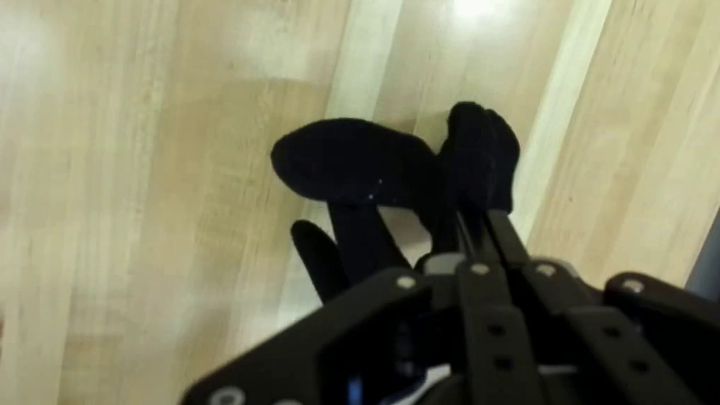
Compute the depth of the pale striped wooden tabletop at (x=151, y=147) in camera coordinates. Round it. It's about 25 cm away.
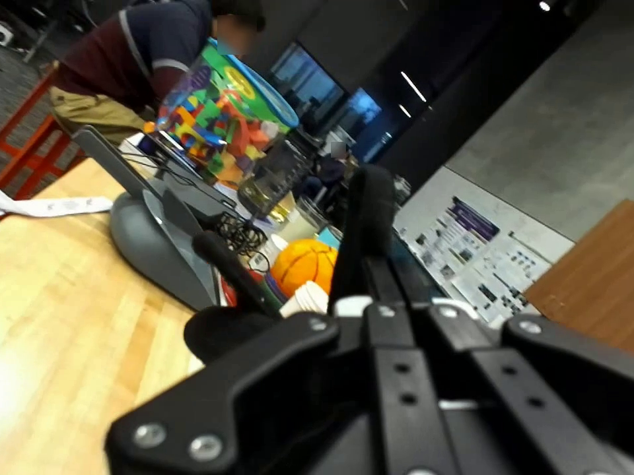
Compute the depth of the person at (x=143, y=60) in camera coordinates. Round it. It's about 132 cm away.
